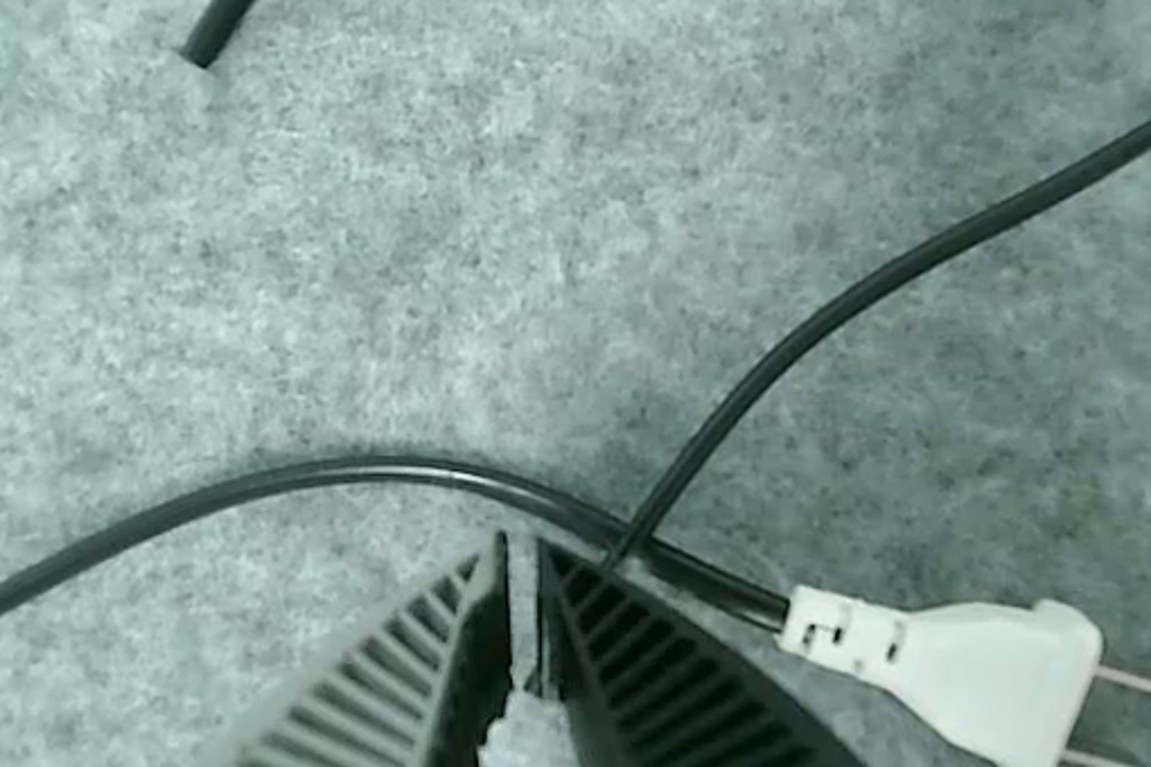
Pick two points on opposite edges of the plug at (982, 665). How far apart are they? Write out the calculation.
True size ≈ 1.7 cm
Opposite edges: (941, 737), (1017, 606)
Size in the image = √((1017 − 941)² + (737 − 606)²) = 151 px
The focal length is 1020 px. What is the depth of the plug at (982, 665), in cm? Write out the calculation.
Depth = focal length × true size / size in the image = 1020 × 1.7 / 151 = 11.5 cm
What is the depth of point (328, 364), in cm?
13.1
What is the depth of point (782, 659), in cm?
13.1
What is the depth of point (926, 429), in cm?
12.9
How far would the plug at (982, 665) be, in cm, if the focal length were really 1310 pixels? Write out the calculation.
Depth = focal length × true size / size in the image = 1310 × 1.7 / 151 = 14.7 cm
